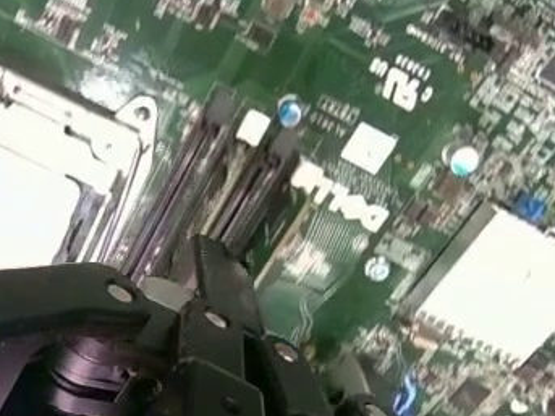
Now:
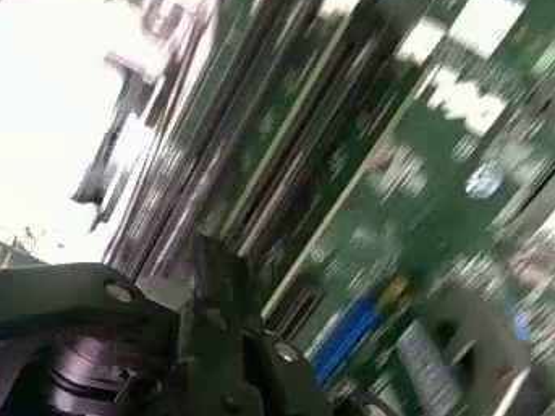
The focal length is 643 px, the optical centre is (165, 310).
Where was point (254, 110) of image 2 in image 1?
[184, 218]
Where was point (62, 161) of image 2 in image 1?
[32, 252]
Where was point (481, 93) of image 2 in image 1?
[369, 202]
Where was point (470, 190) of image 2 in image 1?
[369, 274]
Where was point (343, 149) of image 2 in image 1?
[254, 251]
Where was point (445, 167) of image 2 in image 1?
[345, 257]
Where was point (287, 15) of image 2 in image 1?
[207, 147]
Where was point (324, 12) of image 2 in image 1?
[239, 139]
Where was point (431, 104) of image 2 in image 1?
[331, 209]
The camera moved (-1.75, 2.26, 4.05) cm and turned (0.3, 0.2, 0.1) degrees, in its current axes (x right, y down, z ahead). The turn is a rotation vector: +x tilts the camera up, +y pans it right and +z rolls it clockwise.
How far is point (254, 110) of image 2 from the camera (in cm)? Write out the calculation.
Same point in image 1: (184, 218)
Lens distortion: small
With the camera's turn undone = (184, 218) rotated by (-0.3, -0.2, -0.1) degrees = (182, 221)
Disparity in y = 221 - 110 = 111 px
Pixels from centre = 221 - 310 = -89 px
Depth = (focal length · move down - pixels from centre · move ahead) / disparity = (643 · 2.26 - (-89) · 4.05) / 111 = (1453.18 - (-360.45)) / 111 = 1813.63 / 111 = 16.3 cm
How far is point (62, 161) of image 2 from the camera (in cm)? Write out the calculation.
Same point in image 1: (32, 252)
Lens distortion: small
With the camera's turn undone = (32, 252) rotated by (-0.3, -0.2, -0.1) degrees = (30, 256)
Disparity in y = 256 - 161 = 95 px
Pixels from centre = 256 - 310 = -54 px
Depth = (focal length · move down - pixels from centre · move ahead) / disparity = (643 · 2.26 - (-54) · 4.05) / 95 = (1453.18 - (-218.7)) / 95 = 1671.88 / 95 = 17.6 cm
